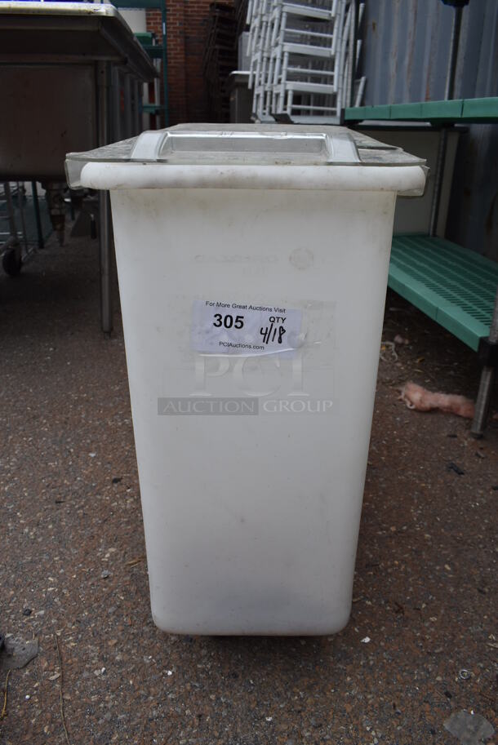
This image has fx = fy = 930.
From the lens, the auction label sticker located at 244,328 is about 103.9cm away.
